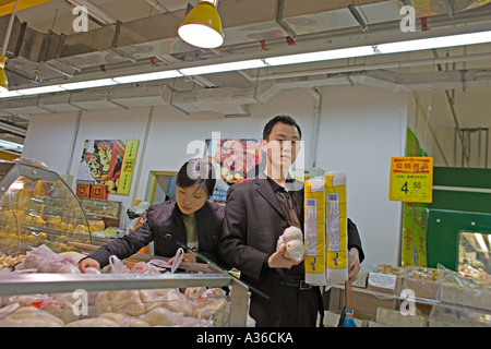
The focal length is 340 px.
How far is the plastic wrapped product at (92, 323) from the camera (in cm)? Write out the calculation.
Edges: (66, 325), (119, 325)
Physical size ≈ 13.5 cm
Apparent size = 119 - 66 = 53 px
Depth = focal length * physical size / apparent size = 340 * 13.5 / 53 = 86.6 cm
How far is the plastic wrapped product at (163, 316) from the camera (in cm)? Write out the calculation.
Edges: (140, 316), (182, 316)
Physical size ≈ 12.0 cm
Apparent size = 182 - 140 = 42 px
Depth = focal length * physical size / apparent size = 340 * 12.0 / 42 = 97.1 cm
